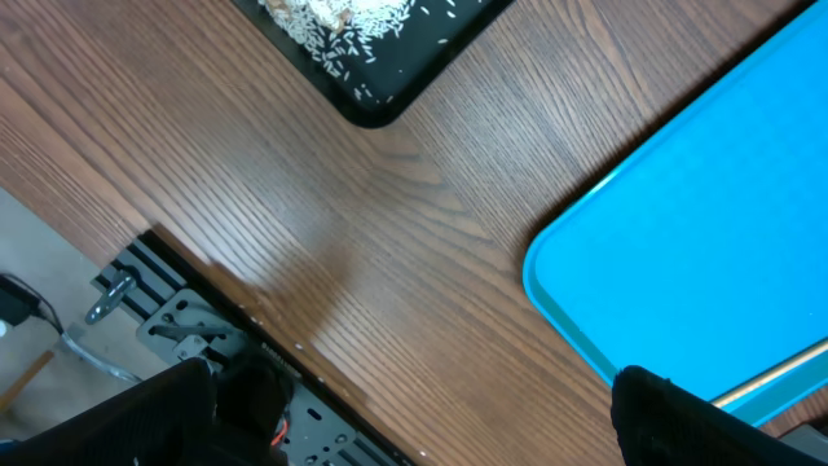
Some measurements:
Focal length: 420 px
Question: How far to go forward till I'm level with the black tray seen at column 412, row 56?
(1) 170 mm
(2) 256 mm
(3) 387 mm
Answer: (2) 256 mm

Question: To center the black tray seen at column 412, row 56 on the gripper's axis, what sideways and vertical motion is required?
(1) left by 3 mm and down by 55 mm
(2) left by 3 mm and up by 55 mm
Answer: (2) left by 3 mm and up by 55 mm

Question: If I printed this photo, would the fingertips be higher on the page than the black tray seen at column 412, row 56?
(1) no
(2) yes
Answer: (1) no

